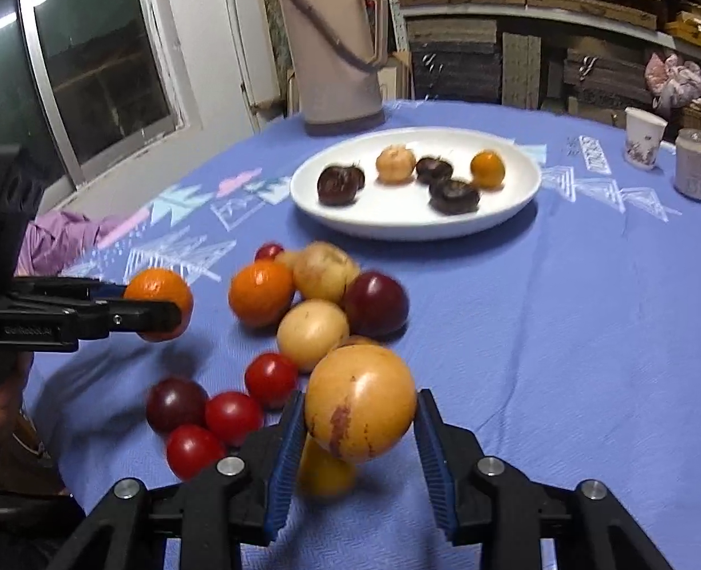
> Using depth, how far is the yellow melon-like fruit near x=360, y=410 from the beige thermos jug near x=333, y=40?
0.586 meters
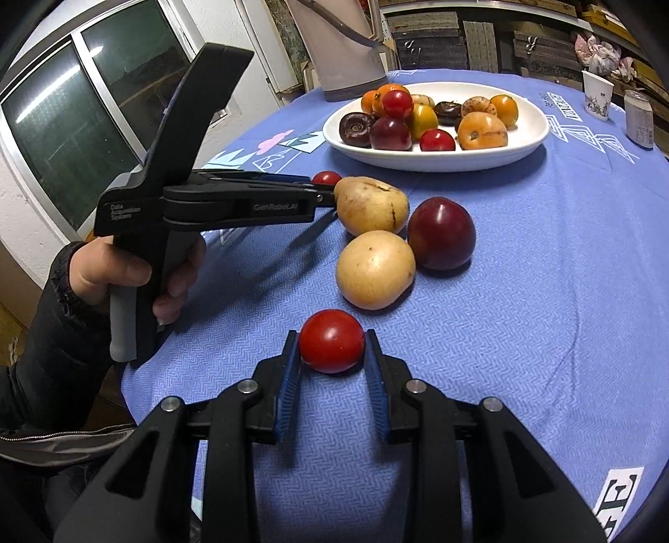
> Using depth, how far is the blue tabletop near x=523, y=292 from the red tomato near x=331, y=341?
0.107 meters
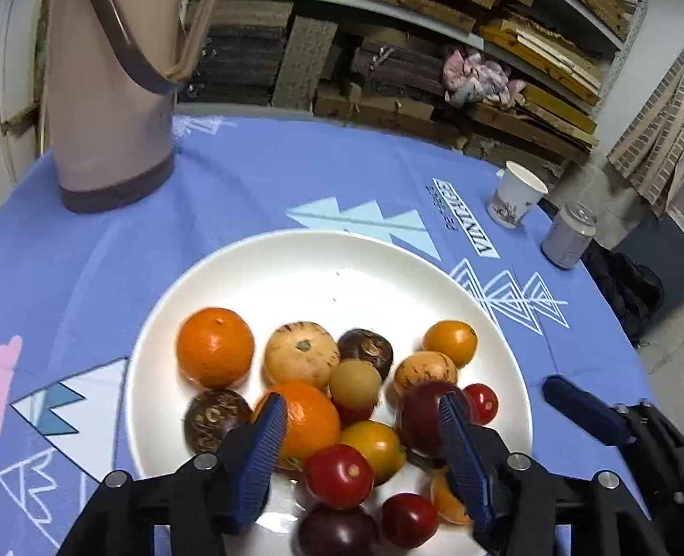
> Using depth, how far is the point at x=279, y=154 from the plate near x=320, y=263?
0.229 meters
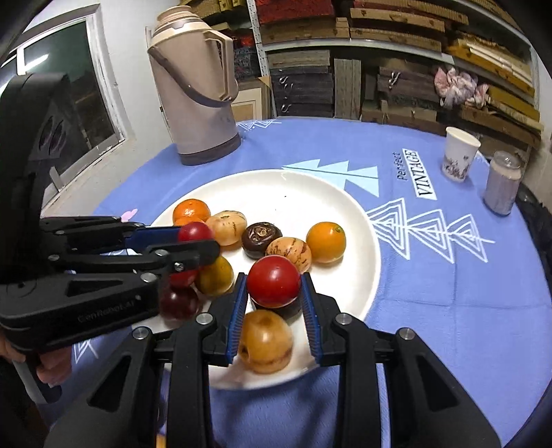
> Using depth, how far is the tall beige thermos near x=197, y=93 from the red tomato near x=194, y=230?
0.315 meters
